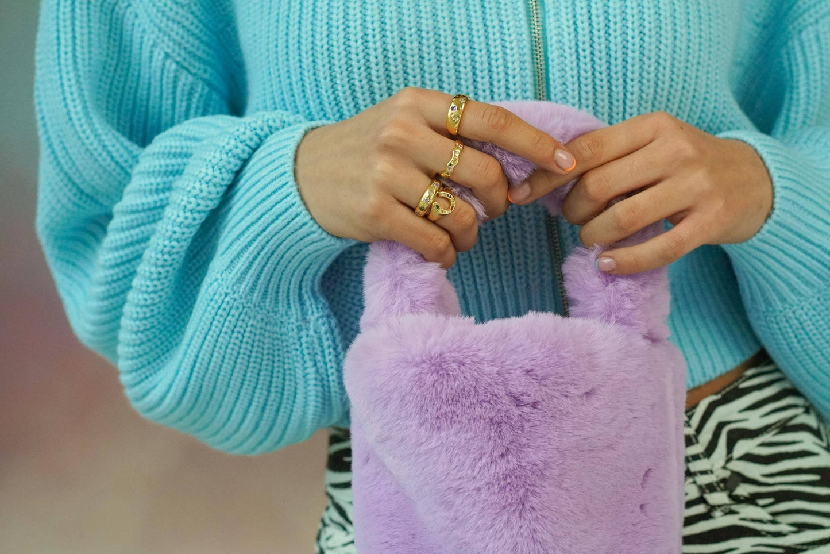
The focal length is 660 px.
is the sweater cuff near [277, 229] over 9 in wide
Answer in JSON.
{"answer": false}
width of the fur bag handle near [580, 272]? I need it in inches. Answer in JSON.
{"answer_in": 6.2}
